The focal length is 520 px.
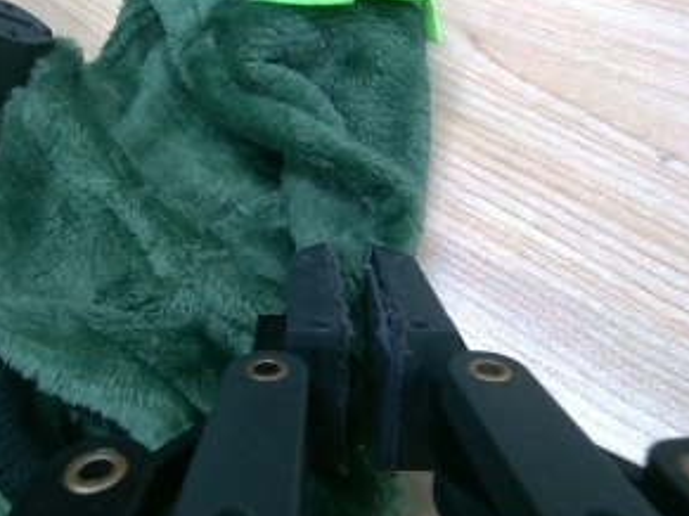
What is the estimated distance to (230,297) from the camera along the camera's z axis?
0.09 metres

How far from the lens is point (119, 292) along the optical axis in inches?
3.75

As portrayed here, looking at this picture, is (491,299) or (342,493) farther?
(491,299)

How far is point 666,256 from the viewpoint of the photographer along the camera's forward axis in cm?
11.4

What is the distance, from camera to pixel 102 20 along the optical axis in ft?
0.53

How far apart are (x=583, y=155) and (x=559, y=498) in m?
0.10

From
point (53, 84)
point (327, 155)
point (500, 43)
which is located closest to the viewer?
point (327, 155)

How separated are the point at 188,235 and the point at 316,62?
4.7 centimetres

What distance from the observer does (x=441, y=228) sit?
0.12 m

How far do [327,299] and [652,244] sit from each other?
78 millimetres

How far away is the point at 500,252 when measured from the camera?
0.12 meters

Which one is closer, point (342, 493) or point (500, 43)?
point (342, 493)

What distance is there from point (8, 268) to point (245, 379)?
6.3cm

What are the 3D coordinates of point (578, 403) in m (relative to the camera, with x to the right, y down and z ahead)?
(0.046, 0.029, 0.105)

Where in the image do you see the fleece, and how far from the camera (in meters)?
(162, 209), 0.104 meters

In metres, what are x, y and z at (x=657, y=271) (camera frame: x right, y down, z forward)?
(0.066, 0.003, 0.114)

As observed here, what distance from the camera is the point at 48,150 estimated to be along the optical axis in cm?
10.9

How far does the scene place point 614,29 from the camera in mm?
138
